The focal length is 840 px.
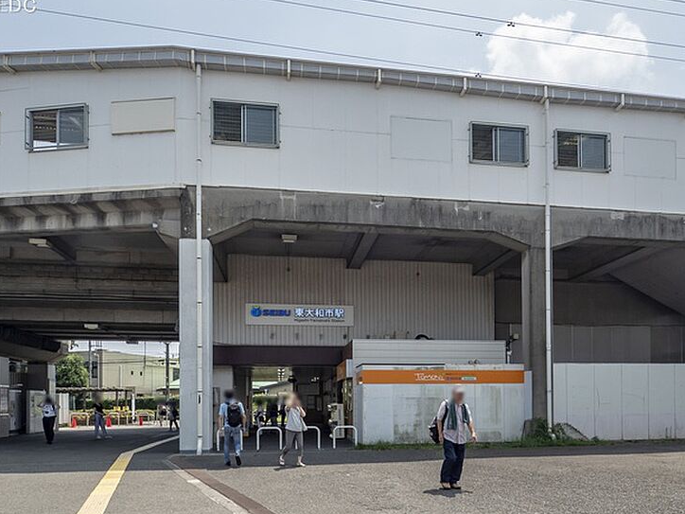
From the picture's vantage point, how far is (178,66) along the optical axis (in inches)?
789

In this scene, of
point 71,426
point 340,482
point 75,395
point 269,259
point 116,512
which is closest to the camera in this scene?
point 116,512

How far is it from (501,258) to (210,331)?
995cm

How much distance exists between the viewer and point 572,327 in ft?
97.7

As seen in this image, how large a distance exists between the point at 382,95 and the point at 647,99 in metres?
7.41

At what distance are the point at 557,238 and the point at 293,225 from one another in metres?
6.93

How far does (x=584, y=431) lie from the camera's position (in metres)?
21.4

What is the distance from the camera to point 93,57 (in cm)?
1993

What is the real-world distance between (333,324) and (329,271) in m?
1.70

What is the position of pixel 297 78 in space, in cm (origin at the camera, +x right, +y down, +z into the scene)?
(-110, -440, 2082)

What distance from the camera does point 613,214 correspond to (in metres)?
22.4

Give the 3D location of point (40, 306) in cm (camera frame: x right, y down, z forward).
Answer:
(-1084, 177, 3034)

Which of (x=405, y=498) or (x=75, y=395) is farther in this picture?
(x=75, y=395)

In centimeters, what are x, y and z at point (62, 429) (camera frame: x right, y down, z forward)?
(-1640, 1010, 4955)

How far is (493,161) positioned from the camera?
21.9 metres

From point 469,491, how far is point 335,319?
15.4 m

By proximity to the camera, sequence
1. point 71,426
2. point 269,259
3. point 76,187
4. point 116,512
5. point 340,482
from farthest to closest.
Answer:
point 71,426, point 269,259, point 76,187, point 340,482, point 116,512

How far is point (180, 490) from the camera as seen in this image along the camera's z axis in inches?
495

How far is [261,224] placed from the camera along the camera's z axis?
20.4m

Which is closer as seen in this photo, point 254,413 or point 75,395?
point 254,413

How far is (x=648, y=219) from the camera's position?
2265 cm

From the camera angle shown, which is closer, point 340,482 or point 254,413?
point 340,482

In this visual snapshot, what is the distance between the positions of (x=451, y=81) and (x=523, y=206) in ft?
12.2
